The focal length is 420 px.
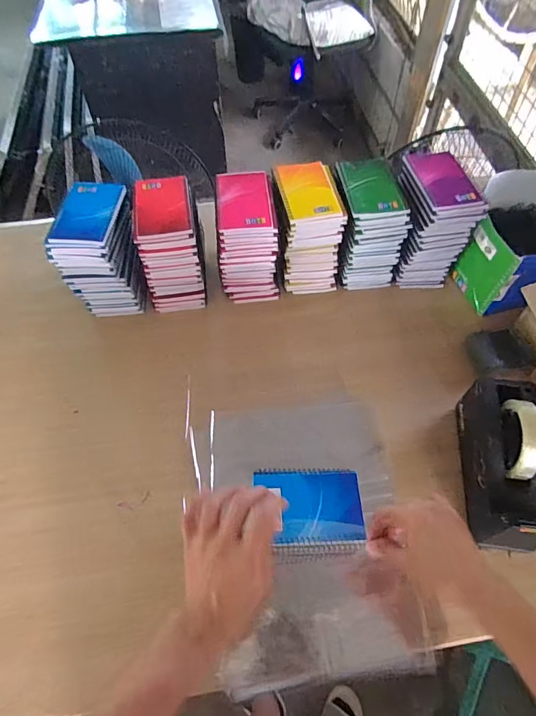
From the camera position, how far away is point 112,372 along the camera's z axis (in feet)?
2.313

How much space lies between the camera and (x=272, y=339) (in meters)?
0.733

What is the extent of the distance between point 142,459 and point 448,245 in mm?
607

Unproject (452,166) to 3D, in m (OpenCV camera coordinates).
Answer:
(0.299, -0.310, 0.686)

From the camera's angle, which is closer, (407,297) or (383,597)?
(383,597)

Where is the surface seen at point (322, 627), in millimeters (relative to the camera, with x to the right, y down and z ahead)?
(67, 327, 515)

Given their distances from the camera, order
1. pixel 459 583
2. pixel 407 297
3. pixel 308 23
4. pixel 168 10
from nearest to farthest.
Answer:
pixel 459 583 < pixel 407 297 < pixel 168 10 < pixel 308 23

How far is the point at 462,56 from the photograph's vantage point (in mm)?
1744

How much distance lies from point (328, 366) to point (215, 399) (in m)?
0.191

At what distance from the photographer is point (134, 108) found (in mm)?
1979

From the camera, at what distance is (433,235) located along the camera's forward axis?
0.691 meters

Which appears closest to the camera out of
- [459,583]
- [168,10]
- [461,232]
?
[459,583]

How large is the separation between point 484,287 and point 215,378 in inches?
19.28

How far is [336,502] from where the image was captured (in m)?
0.520

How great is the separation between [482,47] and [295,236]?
1.609 m

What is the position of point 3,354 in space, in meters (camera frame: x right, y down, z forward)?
(-0.446, -0.006, 0.715)

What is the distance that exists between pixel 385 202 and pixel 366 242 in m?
0.070

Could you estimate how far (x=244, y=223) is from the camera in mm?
642

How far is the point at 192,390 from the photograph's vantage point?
0.675 metres

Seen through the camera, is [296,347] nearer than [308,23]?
Yes

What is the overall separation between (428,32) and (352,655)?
235.5cm

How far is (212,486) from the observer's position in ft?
1.929

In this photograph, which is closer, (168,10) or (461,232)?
(461,232)
